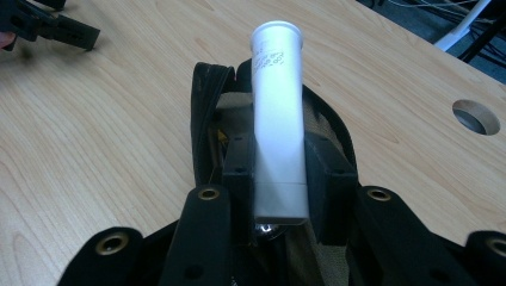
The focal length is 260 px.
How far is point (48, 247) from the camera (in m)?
0.173
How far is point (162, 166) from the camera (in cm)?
21.3
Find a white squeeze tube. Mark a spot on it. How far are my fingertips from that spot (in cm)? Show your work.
Where the fingertips would meet: pixel (273, 157), depth ≈ 11.2 cm
White squeeze tube: pixel (282, 209), depth ≈ 8.8 cm
Forward = object depth − fingertip depth = 8.8 − 11.2 = -2.4 cm
Right of the fingertips ≈ 0.1 cm
Down from the fingertips ≈ 1.6 cm
Distance = √(forward² + right² + down²) = √((-2.4)² + 0.1² + 1.6²) = 2.9 cm
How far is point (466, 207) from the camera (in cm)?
22.1
